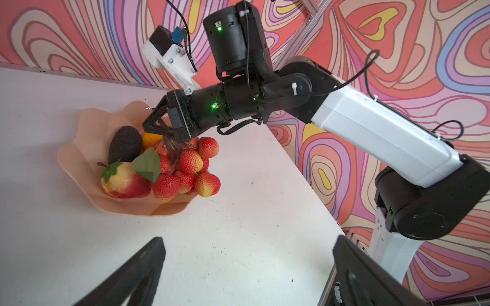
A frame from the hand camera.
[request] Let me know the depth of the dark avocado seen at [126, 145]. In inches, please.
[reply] 12.9
